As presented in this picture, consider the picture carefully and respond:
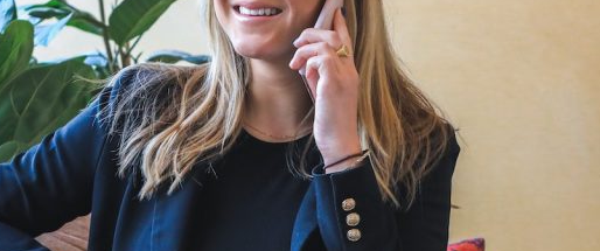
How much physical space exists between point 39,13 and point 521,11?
1380 millimetres

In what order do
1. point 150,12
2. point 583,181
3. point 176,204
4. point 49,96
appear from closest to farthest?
point 176,204 < point 49,96 < point 150,12 < point 583,181

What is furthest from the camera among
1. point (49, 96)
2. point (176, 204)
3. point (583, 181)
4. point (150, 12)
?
point (583, 181)

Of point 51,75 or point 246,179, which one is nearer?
point 246,179

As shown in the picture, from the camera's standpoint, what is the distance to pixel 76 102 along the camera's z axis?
233 centimetres

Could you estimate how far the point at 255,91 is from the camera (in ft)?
5.51

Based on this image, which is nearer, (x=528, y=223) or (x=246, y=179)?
(x=246, y=179)

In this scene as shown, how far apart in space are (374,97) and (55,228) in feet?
1.68

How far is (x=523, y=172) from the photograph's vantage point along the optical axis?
331 centimetres

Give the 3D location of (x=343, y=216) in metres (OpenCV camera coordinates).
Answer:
(0.06, 0.12, 1.45)

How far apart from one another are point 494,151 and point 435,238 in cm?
177

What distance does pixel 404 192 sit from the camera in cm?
158

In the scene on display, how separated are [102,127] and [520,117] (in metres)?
1.92

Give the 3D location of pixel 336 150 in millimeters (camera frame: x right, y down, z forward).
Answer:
(49, 33, 1499)

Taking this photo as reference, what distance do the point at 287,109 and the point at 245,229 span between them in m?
0.23

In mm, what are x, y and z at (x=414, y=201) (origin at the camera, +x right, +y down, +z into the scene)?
(161, 106, 1580)

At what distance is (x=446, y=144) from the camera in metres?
1.67

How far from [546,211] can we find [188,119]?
6.23ft

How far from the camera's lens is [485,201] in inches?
132

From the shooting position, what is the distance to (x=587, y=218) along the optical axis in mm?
3255

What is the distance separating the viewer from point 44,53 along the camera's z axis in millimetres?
3598

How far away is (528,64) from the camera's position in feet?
10.7

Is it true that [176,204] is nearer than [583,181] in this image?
Yes
